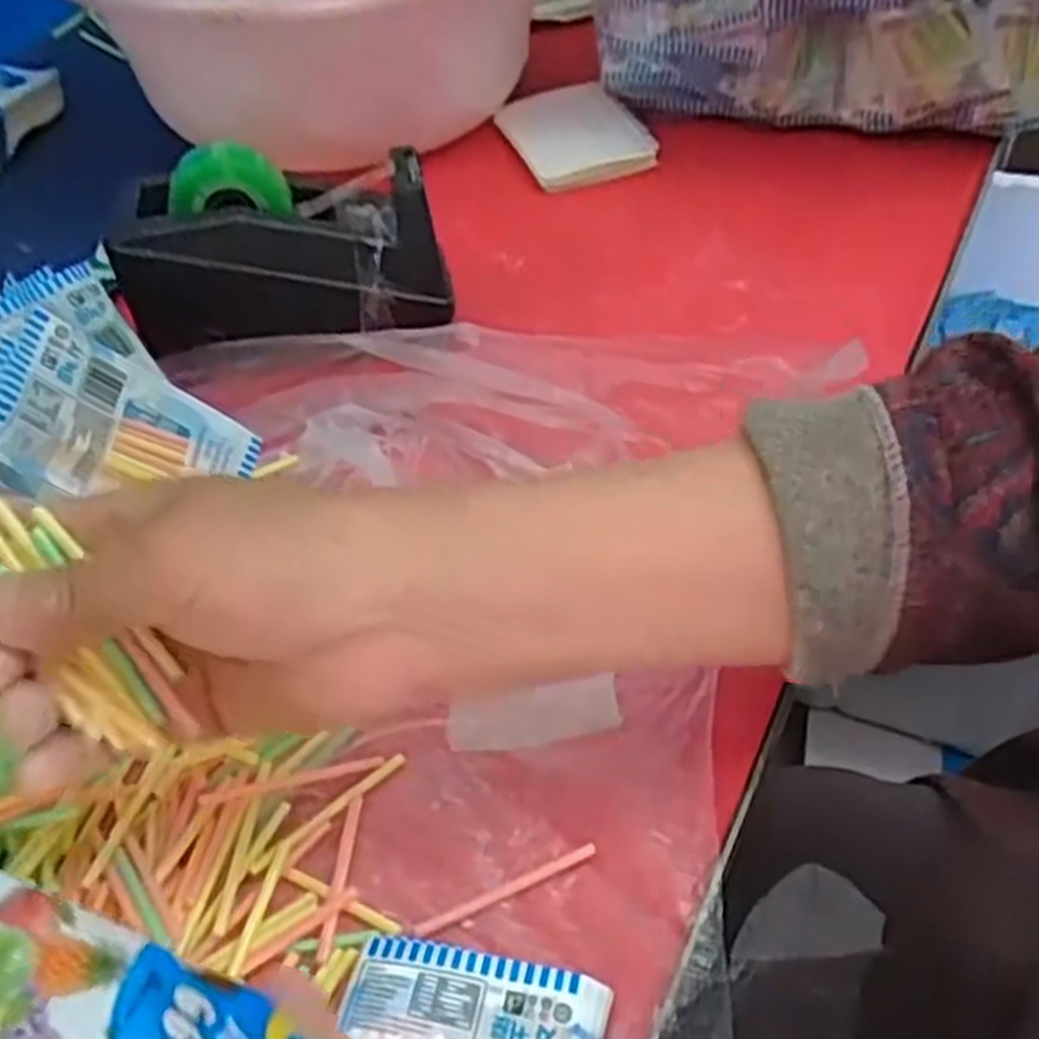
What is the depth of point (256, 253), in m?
0.433
